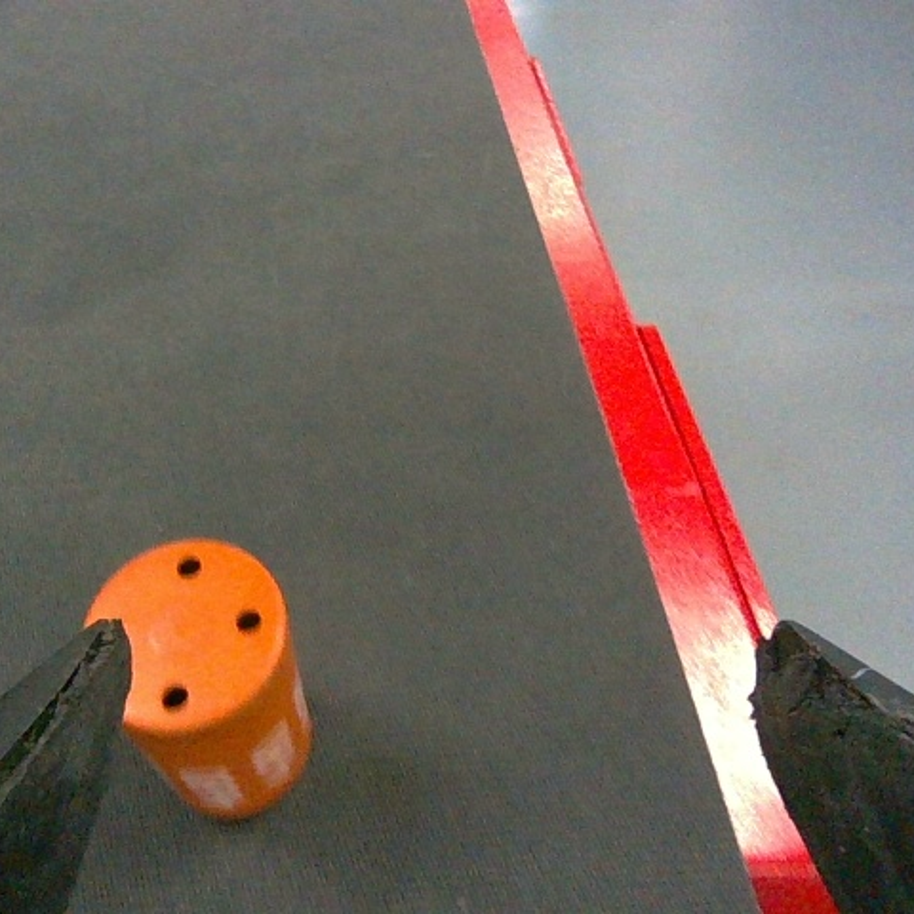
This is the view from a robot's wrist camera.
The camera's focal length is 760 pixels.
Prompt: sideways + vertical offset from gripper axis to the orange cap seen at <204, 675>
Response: Left: 4.3 centimetres and down: 4.6 centimetres

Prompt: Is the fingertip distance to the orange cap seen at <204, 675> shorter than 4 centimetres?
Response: No

